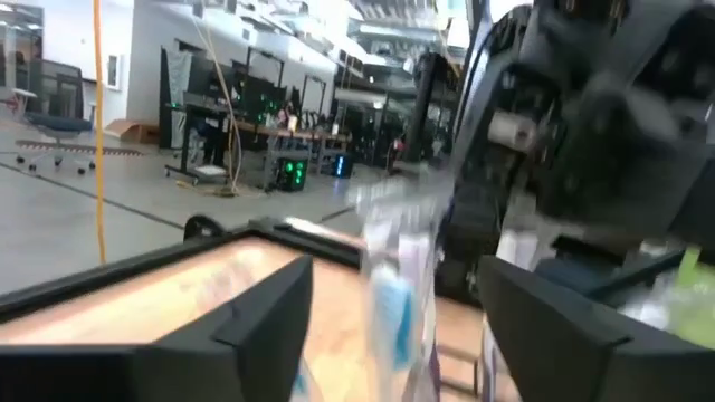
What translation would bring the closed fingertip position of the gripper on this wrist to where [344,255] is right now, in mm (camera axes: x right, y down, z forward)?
(-38, 68, 515)

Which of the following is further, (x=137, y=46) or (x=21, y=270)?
(x=137, y=46)

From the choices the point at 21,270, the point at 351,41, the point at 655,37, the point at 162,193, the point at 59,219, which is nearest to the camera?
the point at 655,37

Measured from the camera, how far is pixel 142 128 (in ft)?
18.50

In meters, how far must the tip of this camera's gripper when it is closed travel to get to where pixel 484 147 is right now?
0.07

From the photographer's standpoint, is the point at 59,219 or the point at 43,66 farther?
the point at 43,66

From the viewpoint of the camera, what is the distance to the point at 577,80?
14.6cm

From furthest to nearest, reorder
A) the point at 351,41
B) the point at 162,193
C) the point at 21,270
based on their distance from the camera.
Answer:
1. the point at 351,41
2. the point at 162,193
3. the point at 21,270

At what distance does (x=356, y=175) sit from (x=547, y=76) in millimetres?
5610

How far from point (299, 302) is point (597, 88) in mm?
132

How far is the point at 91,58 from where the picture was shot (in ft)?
15.45

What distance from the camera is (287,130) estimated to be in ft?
16.96

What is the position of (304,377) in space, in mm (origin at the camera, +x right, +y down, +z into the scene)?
(-51, 159, 329)

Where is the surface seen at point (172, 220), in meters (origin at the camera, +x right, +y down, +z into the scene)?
(-1.616, 0.138, 3.093)

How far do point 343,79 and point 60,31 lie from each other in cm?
368.1

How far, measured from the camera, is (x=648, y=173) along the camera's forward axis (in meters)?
0.13

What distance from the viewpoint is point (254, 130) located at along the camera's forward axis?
488.6cm

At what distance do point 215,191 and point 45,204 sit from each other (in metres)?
1.69

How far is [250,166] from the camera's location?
16.667 feet

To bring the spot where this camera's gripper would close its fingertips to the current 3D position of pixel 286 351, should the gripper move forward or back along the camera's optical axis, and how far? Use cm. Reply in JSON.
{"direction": "back", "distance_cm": 2.9}

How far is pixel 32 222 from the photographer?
2488 mm

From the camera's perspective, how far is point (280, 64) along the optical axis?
5479mm

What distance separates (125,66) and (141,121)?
82.6cm

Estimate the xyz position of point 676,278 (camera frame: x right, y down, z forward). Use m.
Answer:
(0.376, 0.088, 0.426)

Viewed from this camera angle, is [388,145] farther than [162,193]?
Yes

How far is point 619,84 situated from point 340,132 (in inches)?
222.61

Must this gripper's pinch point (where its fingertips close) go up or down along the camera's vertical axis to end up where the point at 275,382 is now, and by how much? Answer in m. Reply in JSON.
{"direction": "down", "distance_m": 0.018}
